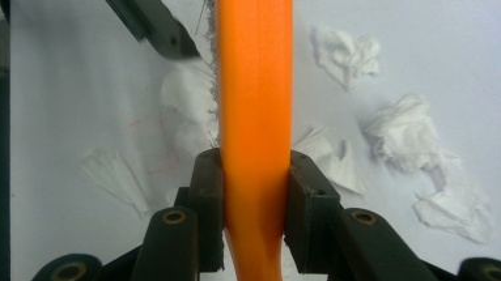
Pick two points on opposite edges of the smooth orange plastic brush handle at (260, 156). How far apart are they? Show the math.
Physical span ≈ 2.1 cm
Endpoints: (221, 156), (289, 156)
Span in pixels = 289 − 221 = 68 px
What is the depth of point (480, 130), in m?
0.238
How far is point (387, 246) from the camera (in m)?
0.060
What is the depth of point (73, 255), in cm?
6.2
